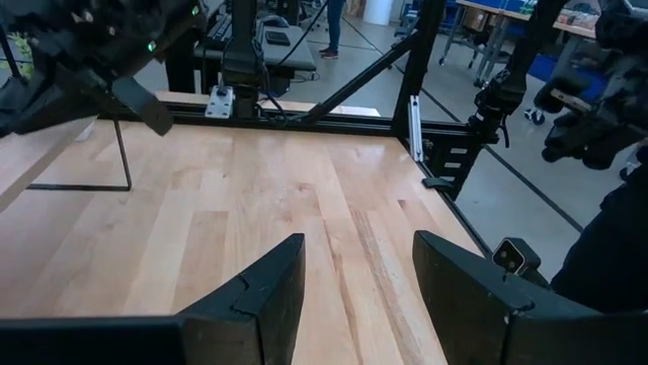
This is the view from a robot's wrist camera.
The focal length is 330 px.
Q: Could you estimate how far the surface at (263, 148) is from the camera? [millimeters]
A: 653mm
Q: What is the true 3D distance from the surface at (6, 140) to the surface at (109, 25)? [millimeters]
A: 146mm
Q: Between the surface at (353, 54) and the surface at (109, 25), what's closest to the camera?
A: The surface at (109, 25)
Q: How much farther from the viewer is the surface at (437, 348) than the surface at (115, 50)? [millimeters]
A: 62mm
